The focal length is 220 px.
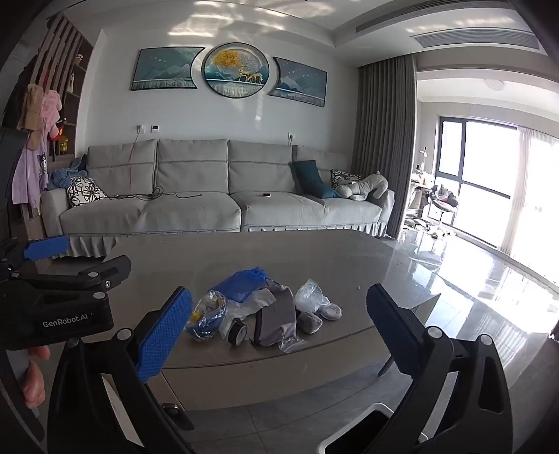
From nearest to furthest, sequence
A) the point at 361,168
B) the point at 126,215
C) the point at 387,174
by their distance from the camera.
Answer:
the point at 126,215 < the point at 387,174 < the point at 361,168

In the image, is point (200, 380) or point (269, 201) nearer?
point (200, 380)

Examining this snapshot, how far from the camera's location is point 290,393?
43.1cm

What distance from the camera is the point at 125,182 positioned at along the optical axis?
5.066ft

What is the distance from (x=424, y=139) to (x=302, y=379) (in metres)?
4.46

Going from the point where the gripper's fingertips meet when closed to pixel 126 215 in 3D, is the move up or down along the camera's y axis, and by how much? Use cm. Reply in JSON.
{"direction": "up", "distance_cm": 12.7}

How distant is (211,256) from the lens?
0.70m

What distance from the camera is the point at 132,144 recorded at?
1587mm

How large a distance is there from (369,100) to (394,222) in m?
1.70

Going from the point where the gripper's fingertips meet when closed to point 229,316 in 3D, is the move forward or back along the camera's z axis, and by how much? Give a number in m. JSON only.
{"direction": "forward", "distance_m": 0.290}

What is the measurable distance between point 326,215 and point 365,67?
243.4cm

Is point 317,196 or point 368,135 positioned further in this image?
point 368,135

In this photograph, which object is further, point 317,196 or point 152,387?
point 317,196

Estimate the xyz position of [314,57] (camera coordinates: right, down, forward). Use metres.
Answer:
(0.469, -2.268, 2.129)

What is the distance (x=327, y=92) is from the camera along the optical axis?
7.813 ft

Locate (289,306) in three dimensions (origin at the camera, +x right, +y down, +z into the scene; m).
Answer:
(0.023, 0.171, 0.456)

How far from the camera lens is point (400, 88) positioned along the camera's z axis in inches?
73.08

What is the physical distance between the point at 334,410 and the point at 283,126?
2.58 metres

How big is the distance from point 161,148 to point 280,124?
1368 millimetres

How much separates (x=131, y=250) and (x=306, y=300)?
0.64 metres

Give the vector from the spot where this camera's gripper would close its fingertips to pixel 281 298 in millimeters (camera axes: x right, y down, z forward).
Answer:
(4, 125, 357)

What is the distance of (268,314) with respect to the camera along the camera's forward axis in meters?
0.44

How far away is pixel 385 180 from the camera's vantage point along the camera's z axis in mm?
2110

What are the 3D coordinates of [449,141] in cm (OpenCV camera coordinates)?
(319.4, -164.9, 282.5)

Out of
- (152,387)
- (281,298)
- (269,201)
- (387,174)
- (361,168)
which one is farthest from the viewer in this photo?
(361,168)

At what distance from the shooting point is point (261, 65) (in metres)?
1.95

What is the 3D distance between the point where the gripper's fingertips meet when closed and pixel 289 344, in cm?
31.5
